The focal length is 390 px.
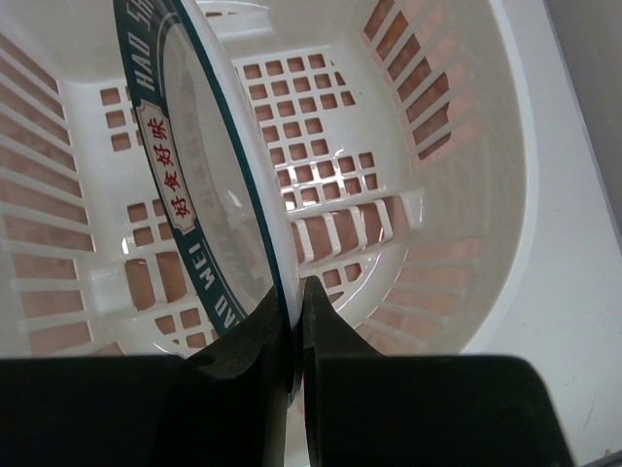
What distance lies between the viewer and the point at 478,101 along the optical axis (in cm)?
26.3

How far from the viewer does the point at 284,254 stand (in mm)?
105

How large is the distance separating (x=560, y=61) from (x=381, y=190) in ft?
0.927

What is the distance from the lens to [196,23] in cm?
9.8

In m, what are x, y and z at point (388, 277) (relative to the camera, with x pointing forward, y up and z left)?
(0.350, -0.038, -0.069)

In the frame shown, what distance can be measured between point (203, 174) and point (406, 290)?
193mm

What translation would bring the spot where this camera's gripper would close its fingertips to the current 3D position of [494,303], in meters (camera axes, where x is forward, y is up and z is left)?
(0.066, -0.018, -0.107)

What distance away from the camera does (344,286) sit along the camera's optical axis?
1.173ft

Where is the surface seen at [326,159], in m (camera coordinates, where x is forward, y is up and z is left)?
(0.369, 0.074, -0.013)

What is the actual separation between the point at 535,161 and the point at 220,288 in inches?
7.88

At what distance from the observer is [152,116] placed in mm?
200

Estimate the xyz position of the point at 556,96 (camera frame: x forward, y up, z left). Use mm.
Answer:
(437, 160, -280)

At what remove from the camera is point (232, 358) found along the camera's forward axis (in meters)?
0.074

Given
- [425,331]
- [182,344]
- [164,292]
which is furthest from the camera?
[182,344]

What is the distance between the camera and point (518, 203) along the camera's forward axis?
0.228 metres

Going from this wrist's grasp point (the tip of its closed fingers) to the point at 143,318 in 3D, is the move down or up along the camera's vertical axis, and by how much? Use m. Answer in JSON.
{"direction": "down", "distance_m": 0.049}

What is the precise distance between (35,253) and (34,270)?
0.46 inches

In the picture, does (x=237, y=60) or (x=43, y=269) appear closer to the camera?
(x=43, y=269)

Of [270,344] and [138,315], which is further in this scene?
[138,315]

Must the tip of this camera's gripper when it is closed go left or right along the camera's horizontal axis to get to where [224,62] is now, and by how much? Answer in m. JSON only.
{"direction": "left", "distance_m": 0.018}

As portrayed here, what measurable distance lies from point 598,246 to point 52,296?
20.13 inches

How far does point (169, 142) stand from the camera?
0.205 meters

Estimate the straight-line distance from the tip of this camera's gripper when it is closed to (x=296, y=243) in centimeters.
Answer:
16.5

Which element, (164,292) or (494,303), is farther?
(164,292)

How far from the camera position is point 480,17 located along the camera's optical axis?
0.245m

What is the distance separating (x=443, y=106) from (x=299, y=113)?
0.136 metres

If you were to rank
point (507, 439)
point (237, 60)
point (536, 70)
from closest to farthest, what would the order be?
point (507, 439) < point (237, 60) < point (536, 70)
